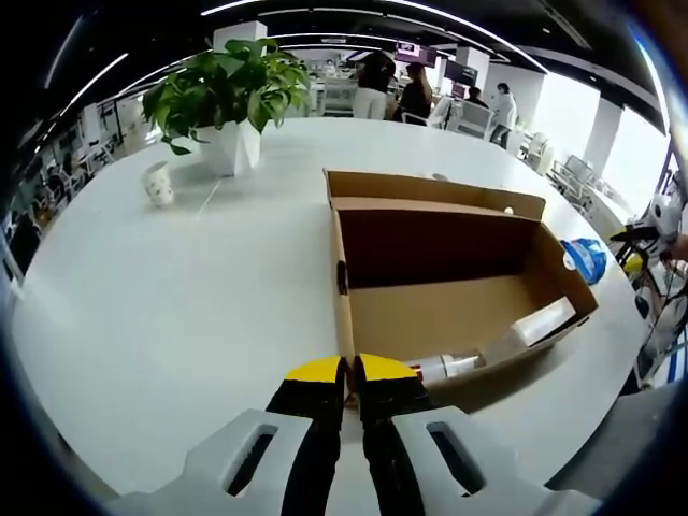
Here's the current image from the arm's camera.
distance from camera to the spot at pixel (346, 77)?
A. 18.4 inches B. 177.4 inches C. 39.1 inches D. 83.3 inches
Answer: D. 83.3 inches
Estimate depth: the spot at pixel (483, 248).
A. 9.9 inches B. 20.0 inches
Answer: A. 9.9 inches
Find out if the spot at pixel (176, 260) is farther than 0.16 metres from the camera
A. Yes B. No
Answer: A. Yes
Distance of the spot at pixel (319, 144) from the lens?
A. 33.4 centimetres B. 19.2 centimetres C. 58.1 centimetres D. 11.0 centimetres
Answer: C. 58.1 centimetres
